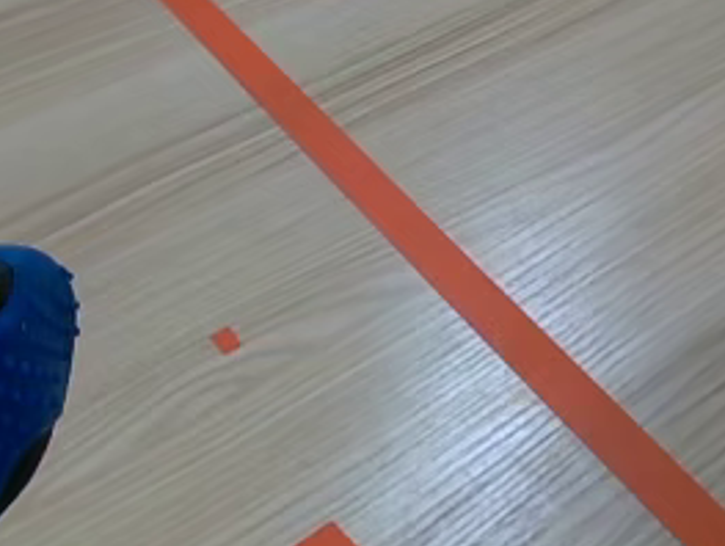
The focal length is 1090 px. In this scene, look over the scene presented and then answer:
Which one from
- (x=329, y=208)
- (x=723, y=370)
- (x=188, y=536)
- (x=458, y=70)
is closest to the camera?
(x=188, y=536)

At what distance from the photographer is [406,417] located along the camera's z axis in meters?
0.365

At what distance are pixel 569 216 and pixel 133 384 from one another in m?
0.177

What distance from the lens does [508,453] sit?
1.165ft

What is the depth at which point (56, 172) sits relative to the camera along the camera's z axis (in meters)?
0.442

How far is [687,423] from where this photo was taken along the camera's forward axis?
1.184 feet

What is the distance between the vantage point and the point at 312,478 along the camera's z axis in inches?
13.82

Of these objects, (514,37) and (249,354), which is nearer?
(249,354)

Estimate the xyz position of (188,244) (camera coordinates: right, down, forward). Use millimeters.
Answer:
(-65, -11, 416)

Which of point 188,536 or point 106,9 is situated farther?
point 106,9

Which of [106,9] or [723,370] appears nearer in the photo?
[723,370]

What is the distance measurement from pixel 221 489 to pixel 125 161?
0.517 feet

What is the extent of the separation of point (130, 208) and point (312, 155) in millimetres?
76

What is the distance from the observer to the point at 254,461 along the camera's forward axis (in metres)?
0.355

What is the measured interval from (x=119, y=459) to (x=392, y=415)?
0.090 m

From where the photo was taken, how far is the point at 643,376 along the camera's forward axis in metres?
0.374

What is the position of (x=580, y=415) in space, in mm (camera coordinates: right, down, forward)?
(74, 48, 364)

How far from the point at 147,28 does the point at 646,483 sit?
0.994 feet

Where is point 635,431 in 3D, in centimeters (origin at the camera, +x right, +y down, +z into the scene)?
(9.2, 5.3, 36.0)

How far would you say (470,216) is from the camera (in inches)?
16.68

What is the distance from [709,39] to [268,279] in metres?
0.242

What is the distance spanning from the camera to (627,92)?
0.470m

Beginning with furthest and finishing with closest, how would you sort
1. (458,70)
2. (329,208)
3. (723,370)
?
(458,70), (329,208), (723,370)
